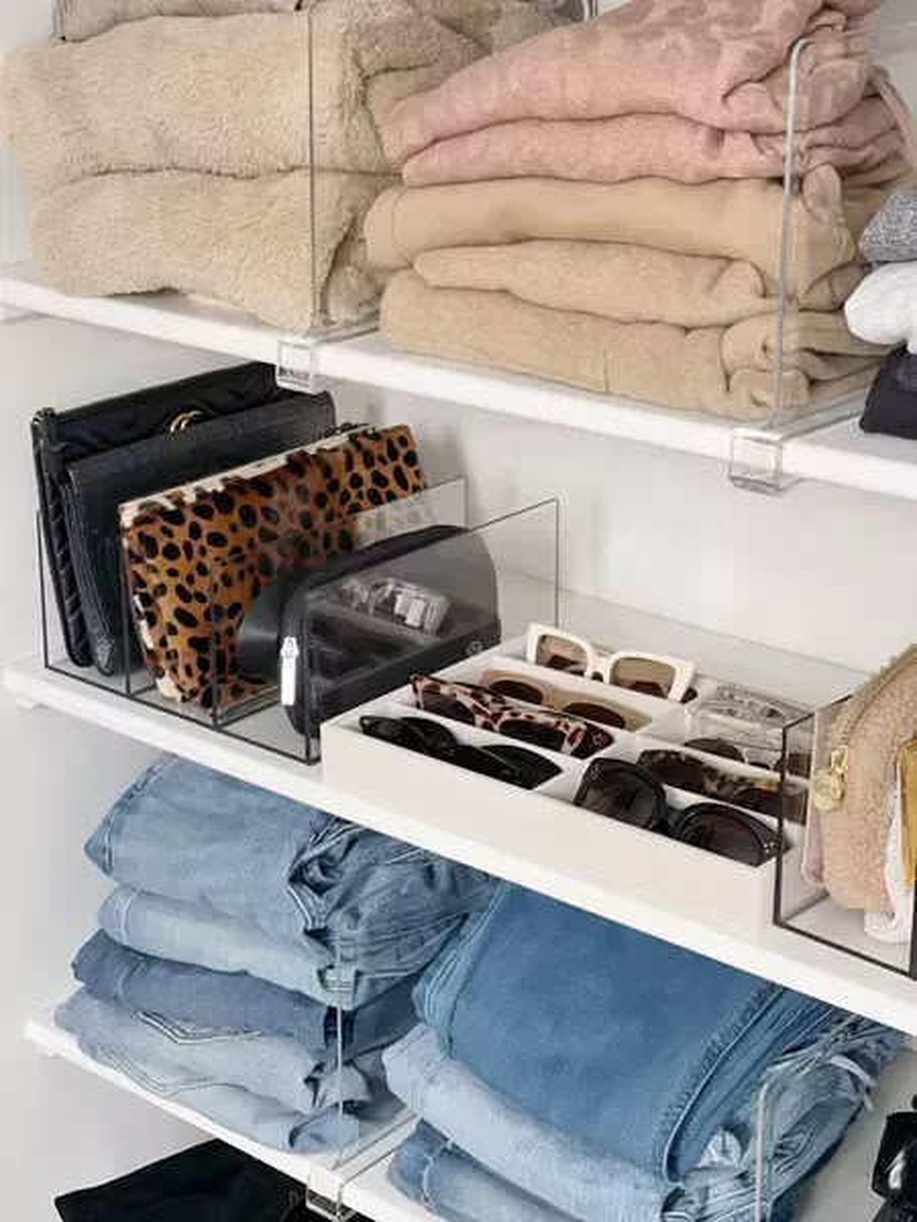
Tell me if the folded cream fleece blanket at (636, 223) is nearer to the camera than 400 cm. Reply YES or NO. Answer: YES.
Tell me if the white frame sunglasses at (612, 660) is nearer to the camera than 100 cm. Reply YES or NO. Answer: NO.
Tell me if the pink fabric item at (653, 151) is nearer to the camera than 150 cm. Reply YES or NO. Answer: NO.
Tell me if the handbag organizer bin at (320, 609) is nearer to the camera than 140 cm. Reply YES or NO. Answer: NO.
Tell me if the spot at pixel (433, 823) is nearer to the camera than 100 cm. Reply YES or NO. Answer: NO.
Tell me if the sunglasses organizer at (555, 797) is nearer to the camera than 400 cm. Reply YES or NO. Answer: YES.
